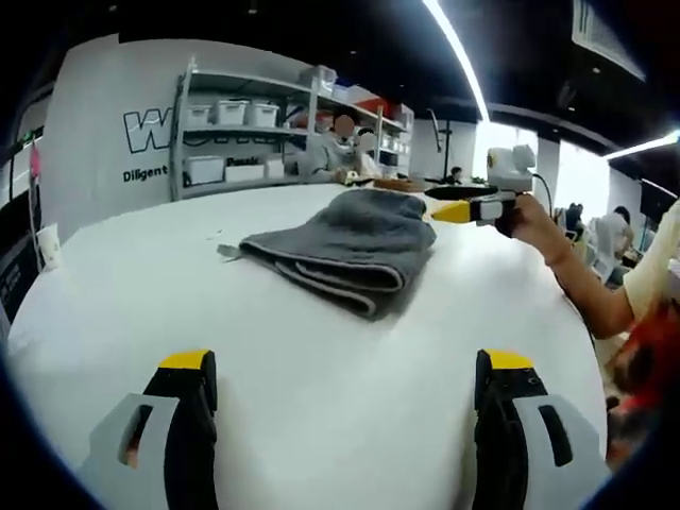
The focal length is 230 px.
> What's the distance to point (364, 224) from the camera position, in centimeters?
~31.4 cm
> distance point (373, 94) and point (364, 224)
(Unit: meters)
~4.993 m
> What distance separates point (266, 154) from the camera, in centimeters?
~264.5 cm
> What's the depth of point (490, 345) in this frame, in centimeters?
~15.3 cm
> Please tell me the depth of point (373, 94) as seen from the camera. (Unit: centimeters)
~391.8 cm
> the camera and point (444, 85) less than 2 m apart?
no
